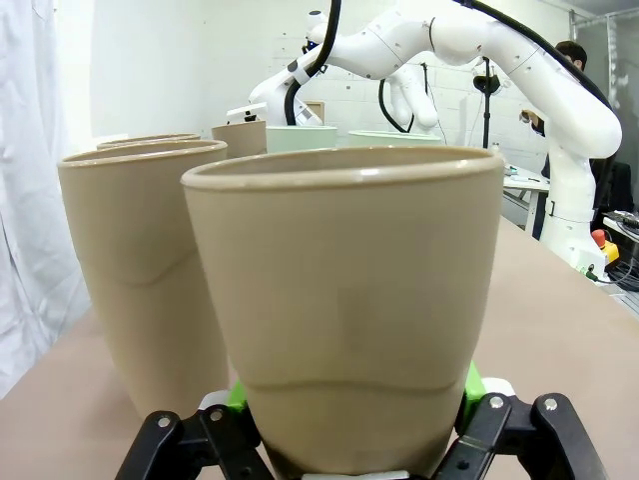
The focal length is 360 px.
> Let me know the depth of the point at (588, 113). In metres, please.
Close to 0.520 m.
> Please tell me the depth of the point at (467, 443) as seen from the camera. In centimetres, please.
Roughly 7.4 cm from the viewpoint.
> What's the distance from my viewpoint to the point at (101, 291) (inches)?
Estimated at 5.7 in.
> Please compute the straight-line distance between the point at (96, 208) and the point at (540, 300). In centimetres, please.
It comes to 41.2 cm.
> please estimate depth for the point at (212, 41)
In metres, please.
The depth is 2.923 m.
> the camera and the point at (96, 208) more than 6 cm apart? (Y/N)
Y
